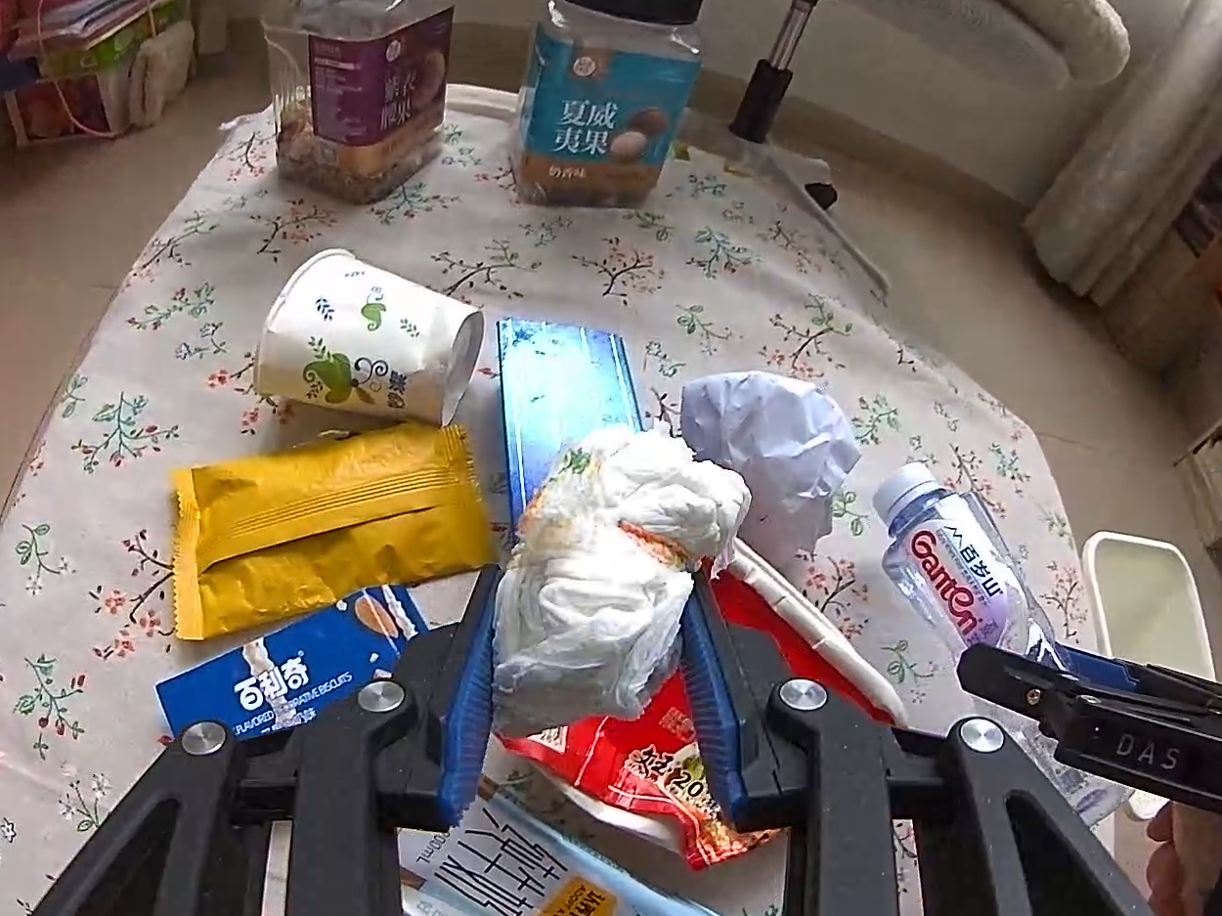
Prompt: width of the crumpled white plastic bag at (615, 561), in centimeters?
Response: Something like 3 centimeters.

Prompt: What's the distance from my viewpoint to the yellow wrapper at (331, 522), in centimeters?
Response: Depth: 21 centimeters.

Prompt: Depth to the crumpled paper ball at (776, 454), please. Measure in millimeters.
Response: 227 millimeters.

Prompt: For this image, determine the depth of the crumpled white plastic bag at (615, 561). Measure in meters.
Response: 0.11 meters from the camera.

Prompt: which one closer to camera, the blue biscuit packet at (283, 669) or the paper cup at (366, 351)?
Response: The blue biscuit packet is closest.

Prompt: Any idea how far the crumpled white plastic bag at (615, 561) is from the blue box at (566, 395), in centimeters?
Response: Just about 14 centimeters.

